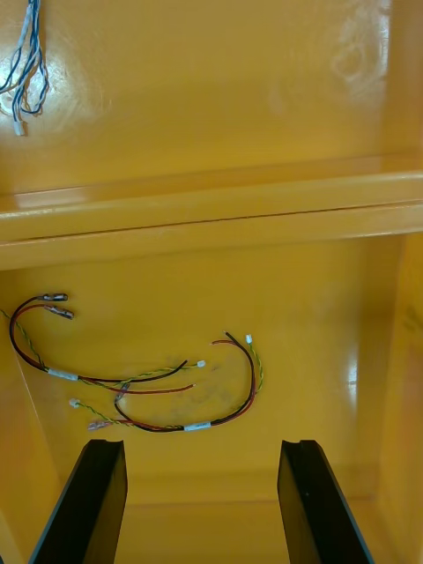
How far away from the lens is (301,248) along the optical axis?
0.24 m

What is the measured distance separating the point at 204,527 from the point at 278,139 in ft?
1.10

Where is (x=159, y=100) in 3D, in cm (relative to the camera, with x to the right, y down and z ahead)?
(-2.7, -11.1, 21.1)

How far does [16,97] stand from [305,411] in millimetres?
312

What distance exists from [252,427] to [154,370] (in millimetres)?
100

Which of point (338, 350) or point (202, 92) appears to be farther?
point (338, 350)

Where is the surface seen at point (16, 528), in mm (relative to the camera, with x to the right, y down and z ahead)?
(-147, 193, 269)

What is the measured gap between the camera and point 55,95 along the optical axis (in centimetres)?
21.2

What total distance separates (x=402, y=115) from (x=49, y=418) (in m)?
0.35

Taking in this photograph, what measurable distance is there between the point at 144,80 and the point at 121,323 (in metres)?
0.17

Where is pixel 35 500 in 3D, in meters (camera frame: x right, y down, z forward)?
(-0.145, 0.188, 0.296)

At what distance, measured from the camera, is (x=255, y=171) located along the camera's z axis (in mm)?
220

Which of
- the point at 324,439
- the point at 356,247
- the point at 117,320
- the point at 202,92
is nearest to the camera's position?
the point at 202,92

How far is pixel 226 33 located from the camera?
0.20 metres

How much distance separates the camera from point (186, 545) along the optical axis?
12.07 inches

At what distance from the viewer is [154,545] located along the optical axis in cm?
30.9

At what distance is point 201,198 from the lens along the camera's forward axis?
0.561 ft

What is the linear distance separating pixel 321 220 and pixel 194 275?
10.6 centimetres

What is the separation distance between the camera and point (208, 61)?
0.20 meters

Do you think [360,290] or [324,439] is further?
[324,439]

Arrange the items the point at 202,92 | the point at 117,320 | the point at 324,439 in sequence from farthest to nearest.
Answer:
the point at 324,439
the point at 117,320
the point at 202,92

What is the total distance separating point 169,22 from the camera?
0.20 metres

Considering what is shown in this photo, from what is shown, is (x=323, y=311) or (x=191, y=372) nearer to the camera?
(x=323, y=311)
